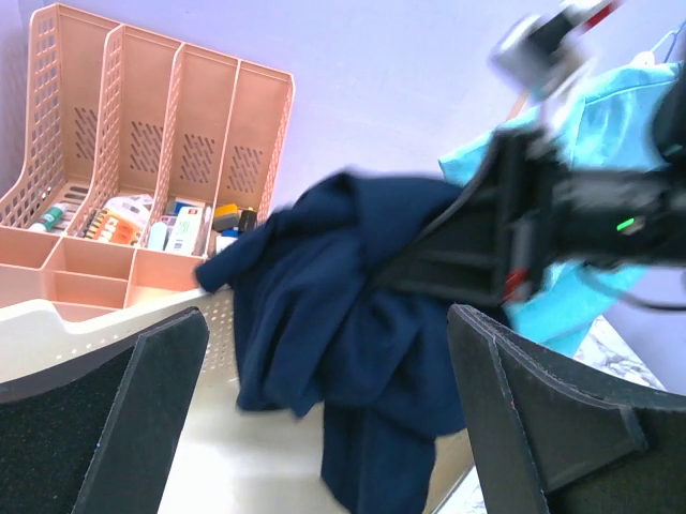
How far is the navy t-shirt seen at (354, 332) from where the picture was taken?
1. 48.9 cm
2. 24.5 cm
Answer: 2. 24.5 cm
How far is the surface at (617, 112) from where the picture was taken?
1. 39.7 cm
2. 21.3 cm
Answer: 1. 39.7 cm
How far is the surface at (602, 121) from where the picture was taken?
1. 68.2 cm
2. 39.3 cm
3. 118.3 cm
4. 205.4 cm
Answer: 2. 39.3 cm
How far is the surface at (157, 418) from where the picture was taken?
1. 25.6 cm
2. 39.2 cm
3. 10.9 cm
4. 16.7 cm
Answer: 3. 10.9 cm
